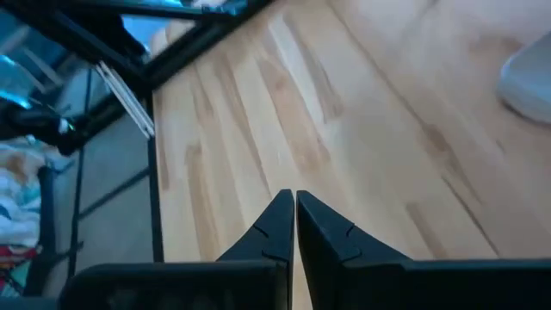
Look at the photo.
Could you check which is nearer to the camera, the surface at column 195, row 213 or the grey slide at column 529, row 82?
That would be the grey slide at column 529, row 82.
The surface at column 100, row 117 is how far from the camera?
63.3 cm, roughly.
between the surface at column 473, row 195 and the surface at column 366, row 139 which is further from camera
I think the surface at column 366, row 139.
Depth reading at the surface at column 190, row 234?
Roughly 38.3 cm.
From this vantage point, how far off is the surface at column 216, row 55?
It's about 51.3 cm away.
